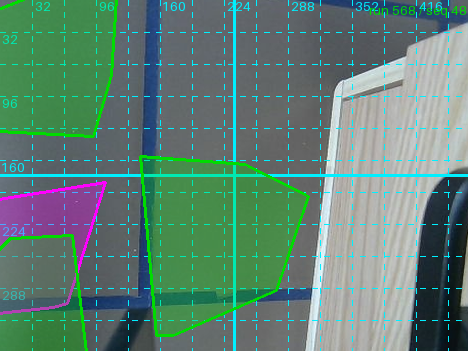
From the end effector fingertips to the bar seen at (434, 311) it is 5 cm.
